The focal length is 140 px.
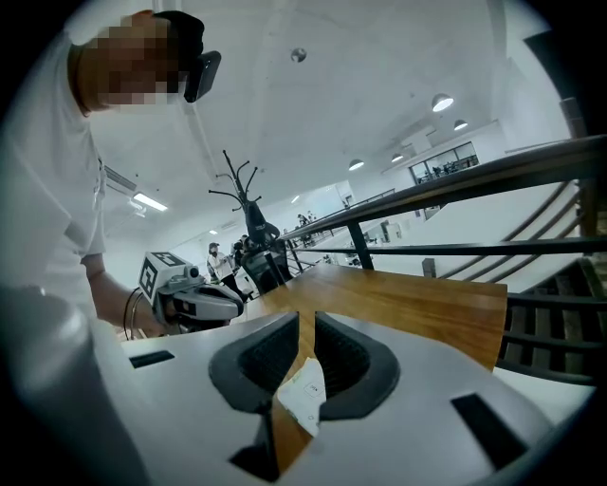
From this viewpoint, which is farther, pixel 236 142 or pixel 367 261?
pixel 236 142

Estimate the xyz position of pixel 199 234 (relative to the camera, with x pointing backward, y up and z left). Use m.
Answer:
(-4.050, 0.240, 3.409)

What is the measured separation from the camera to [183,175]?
2.77 m

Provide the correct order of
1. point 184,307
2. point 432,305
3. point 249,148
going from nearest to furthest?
point 184,307 < point 432,305 < point 249,148

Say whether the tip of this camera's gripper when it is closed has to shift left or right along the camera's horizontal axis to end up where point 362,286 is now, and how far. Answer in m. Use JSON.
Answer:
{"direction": "right", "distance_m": 0.234}

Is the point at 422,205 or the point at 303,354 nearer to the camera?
the point at 303,354

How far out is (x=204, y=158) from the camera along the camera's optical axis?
268.1cm

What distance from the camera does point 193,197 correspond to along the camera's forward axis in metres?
3.68

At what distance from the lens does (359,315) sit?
387 millimetres

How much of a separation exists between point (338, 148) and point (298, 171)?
5.988ft

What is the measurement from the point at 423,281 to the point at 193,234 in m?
5.28

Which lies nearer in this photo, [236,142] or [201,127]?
[201,127]

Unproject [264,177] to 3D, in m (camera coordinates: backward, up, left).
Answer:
(-4.125, 1.982, 1.257)

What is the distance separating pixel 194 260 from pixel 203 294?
5.99 m

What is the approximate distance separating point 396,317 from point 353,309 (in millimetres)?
143

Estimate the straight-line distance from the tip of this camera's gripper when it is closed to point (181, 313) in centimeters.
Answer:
19.9

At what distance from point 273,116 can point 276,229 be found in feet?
10.47

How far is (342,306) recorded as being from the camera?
0.47 m

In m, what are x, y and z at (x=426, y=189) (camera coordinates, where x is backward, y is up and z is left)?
(-0.348, 0.162, -0.371)

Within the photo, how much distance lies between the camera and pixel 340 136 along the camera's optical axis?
4.16 metres

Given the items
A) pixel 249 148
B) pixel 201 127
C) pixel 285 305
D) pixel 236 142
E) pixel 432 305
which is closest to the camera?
pixel 432 305

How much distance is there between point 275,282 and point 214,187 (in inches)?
157.79

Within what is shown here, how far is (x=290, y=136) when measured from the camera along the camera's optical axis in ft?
11.43

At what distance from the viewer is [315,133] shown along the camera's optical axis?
368.8 cm

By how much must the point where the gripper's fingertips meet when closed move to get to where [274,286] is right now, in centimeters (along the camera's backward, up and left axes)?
(-135.4, -40.9, 31.3)

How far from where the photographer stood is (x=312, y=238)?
5.67 m

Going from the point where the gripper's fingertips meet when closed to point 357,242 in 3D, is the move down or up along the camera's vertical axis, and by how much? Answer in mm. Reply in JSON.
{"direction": "up", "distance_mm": 52}
